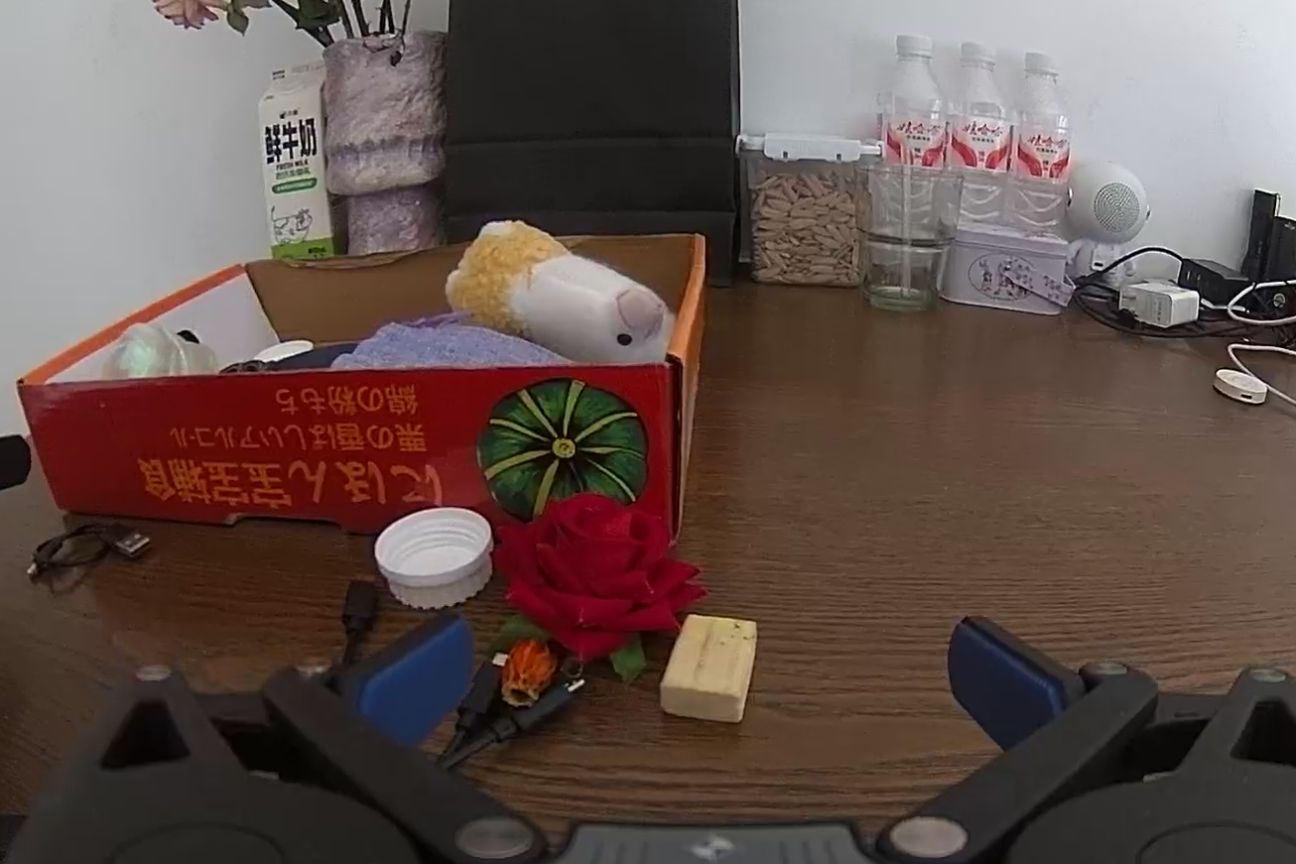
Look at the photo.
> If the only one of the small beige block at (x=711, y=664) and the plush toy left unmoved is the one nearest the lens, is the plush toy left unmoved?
no
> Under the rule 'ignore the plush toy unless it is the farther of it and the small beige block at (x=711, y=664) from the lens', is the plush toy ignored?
no
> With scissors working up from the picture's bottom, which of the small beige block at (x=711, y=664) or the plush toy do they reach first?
the small beige block
